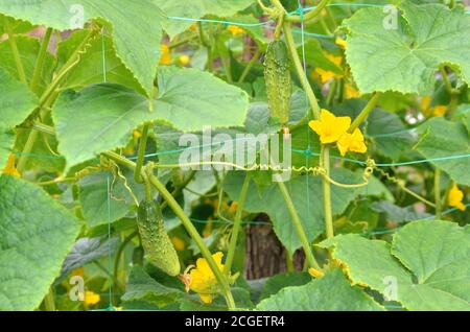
The longest measurement of the yellow flower @ (206, 278) is around 5 centimetres.
The actual length of the large green leaf @ (131, 111) is close to 17 centimetres.
From the look of it, the green stem @ (194, 238) is 119 centimetres from the camera.
Of the hanging cucumber @ (278, 80) and the large green leaf @ (131, 111), the one nearer the lens is the large green leaf.
